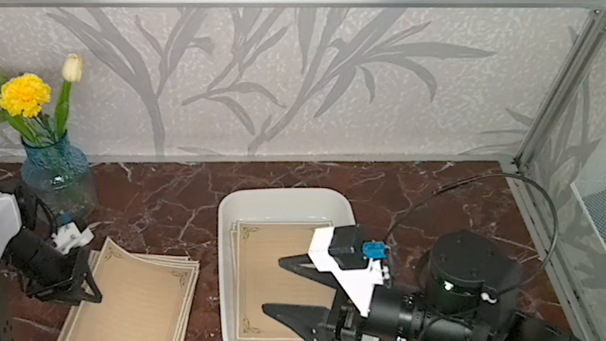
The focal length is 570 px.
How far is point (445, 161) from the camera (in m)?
1.236
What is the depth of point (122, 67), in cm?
109.4
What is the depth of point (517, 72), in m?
1.115
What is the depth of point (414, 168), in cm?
123.1
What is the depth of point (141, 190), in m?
1.186
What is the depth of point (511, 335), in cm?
51.1
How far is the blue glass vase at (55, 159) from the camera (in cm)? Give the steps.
Actual size ≈ 11.3 cm
Edge pixels: (23, 159), (87, 159)
Size in the image = 87 - 23 = 64 px
Depth = focal length · actual size / size in the image = 570 · 11.3 / 64 = 100.6 cm
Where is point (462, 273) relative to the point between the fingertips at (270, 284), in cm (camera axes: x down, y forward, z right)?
-2.8, -13.6, 14.8
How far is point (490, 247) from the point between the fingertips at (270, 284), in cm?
22.0
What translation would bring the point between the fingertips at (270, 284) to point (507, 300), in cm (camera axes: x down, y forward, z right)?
-0.8, -15.3, 17.6
